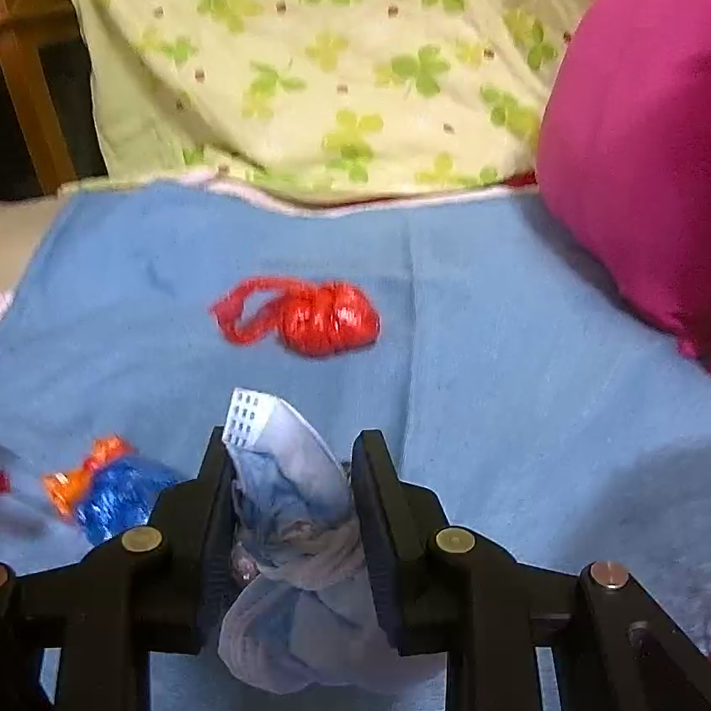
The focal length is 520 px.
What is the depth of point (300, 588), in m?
0.11
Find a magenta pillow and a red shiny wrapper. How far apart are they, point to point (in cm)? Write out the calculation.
Magenta pillow: at (655, 132), depth ≈ 29.8 cm
Red shiny wrapper: at (307, 312), depth ≈ 39.8 cm
Gap across the image ≈ 29.1 cm
Depth gap = 39.8 - 29.8 = 10.0 cm
Total distance = √(gap across the image² + depth gap²) = √(29.1² + 10.0²) = 30.8 cm
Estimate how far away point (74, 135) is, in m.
1.00
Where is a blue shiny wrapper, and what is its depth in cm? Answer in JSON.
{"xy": [116, 493], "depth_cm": 24.8}
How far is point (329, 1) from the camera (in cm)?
81.0
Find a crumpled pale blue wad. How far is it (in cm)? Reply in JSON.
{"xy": [290, 587], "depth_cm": 11.3}
